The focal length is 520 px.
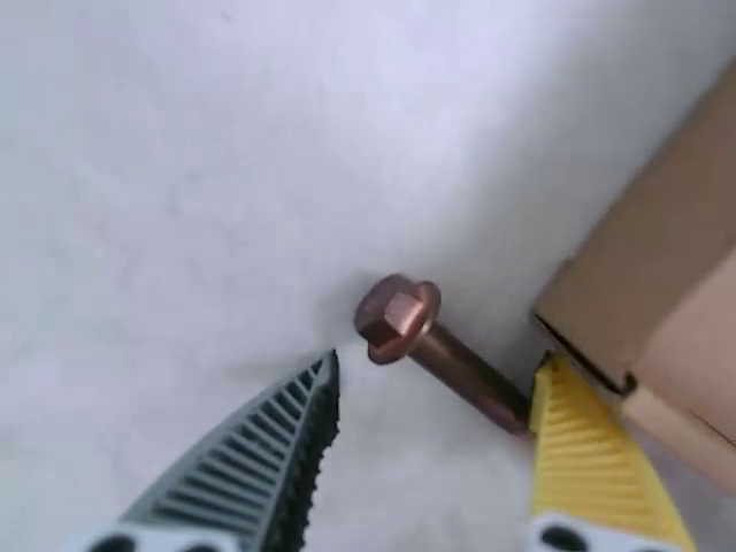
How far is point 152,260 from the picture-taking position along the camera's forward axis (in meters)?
0.110

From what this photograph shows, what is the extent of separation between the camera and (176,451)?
122mm

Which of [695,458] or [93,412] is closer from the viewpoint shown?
[695,458]

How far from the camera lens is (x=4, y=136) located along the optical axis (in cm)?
10.1

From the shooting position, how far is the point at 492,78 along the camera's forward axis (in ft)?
0.358

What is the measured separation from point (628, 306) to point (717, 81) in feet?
0.196

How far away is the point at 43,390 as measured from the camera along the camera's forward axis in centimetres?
11.4

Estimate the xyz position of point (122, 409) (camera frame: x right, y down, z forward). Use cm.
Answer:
(-5.6, 3.0, 11.7)

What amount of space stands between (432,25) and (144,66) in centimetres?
5.7

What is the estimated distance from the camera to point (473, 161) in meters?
0.113

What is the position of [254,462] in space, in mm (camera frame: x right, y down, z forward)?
(-20, 32, 91)

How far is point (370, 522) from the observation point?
0.133 m

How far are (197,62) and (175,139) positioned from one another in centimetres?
1.6

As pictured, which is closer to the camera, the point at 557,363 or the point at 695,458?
the point at 695,458

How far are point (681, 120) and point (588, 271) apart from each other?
4.0cm

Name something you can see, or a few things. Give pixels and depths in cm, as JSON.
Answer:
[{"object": "bolt", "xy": [444, 355], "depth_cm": 11.4}]

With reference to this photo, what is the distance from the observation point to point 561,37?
0.109m
